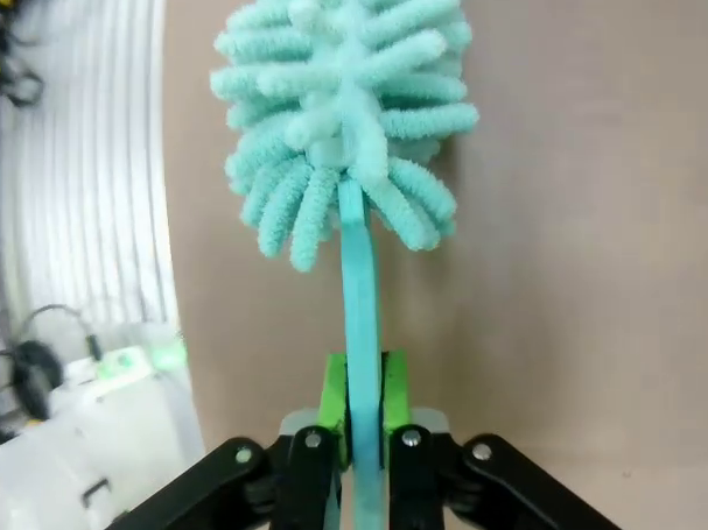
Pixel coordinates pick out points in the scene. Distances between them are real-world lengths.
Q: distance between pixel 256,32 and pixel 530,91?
~13.8 cm.
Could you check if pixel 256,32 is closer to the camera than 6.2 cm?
No.
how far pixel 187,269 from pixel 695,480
~34.4 cm.
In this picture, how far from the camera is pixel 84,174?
~43.4 cm.
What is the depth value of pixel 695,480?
~17.1 cm.
